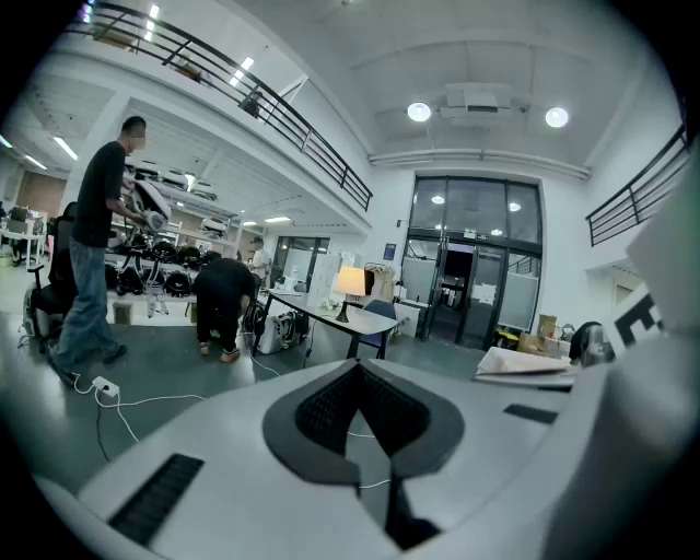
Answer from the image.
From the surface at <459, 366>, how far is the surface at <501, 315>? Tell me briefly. As the crow flies, the surface at <459, 366> to the surface at <501, 315> is 1.96 metres.
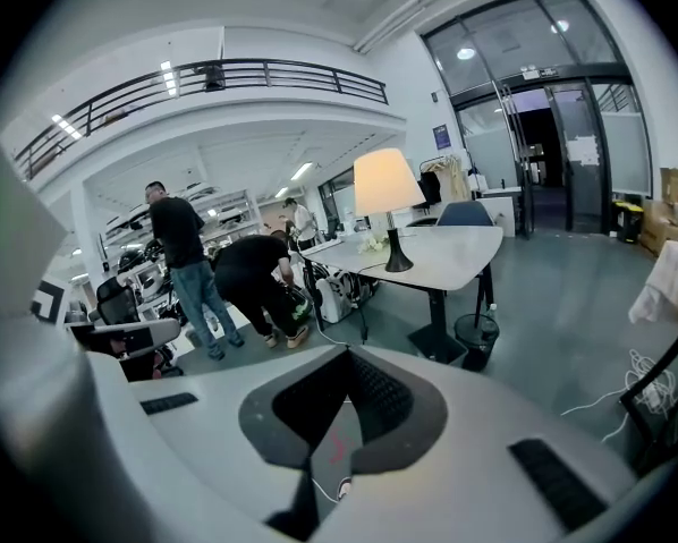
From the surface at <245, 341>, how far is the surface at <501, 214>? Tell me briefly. As the crow flies, the surface at <245, 341> to the surface at <501, 214> is 3.77 metres.
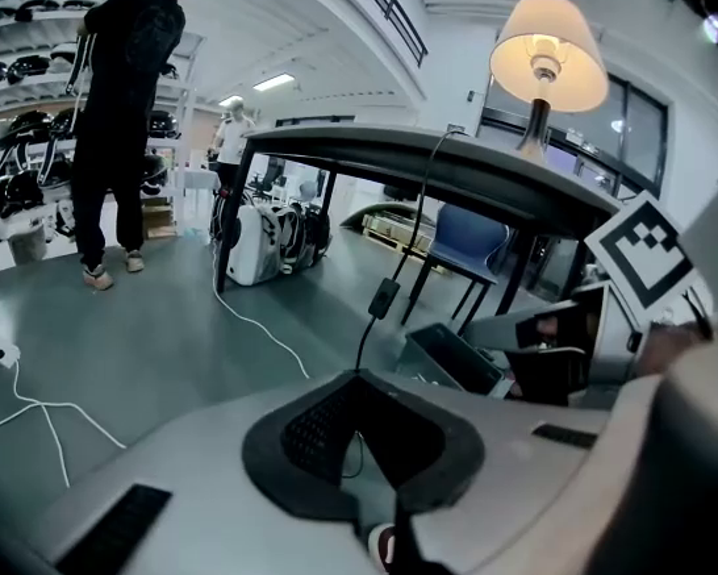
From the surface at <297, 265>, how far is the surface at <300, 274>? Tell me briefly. As the crow flies, the surface at <297, 265> to the surface at <300, 274> is 0.08 metres.
